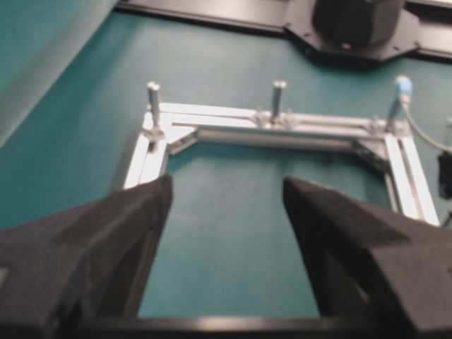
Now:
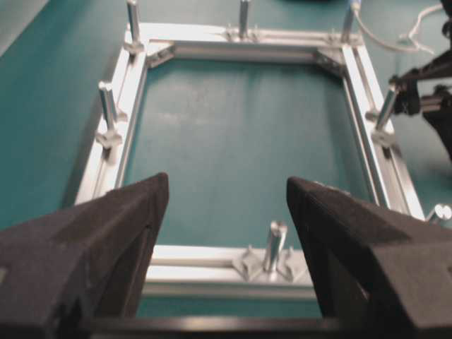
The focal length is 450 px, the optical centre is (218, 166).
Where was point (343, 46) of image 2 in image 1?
[387, 136]
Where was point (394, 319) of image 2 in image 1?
on the gripper
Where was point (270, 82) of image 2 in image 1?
[304, 175]
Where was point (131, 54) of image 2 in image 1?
[151, 141]
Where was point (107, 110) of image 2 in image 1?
hidden
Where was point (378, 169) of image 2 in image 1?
hidden
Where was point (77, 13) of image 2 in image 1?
[96, 83]
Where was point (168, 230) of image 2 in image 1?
out of view
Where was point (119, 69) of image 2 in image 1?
[137, 158]
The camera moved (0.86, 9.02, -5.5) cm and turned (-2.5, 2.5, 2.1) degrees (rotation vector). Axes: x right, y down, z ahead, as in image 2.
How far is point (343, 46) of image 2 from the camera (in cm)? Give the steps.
In image 1: (387, 136)
Lens distortion: small
With the camera's turn undone = (387, 136) rotated by (2.5, -2.5, -2.1) degrees = (364, 111)
Disparity in y = 111 − 46 = 65 px
Pixels from centre = 111 − 166 = -55 px
Depth = (focal length × move down − pixels from centre × move ahead) / disparity = (450 × 9.02 − (-55) × (-5.5)) / 65 = (4059 − 302.5) / 65 = 3756.5 / 65 = 57.8 cm
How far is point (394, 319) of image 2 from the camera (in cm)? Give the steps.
In image 1: it moves with the camera, so can't triangulate
Estimated depth ≈ 8.4 cm
